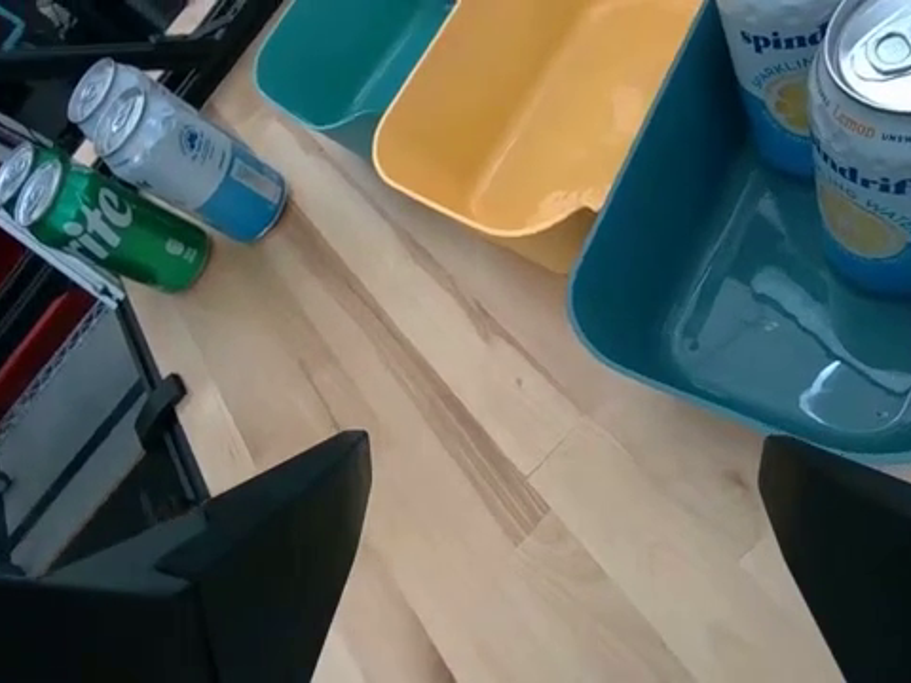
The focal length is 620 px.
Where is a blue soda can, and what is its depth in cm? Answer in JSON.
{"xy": [162, 148], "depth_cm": 40.5}
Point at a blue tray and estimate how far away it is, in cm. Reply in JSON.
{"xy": [716, 312], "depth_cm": 29.1}
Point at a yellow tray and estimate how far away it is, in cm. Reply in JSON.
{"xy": [520, 105], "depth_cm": 38.8}
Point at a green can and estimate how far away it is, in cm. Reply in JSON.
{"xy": [82, 215], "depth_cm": 43.3}
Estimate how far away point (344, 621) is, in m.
0.344
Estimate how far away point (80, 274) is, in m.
0.561
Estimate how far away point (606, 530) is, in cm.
28.9
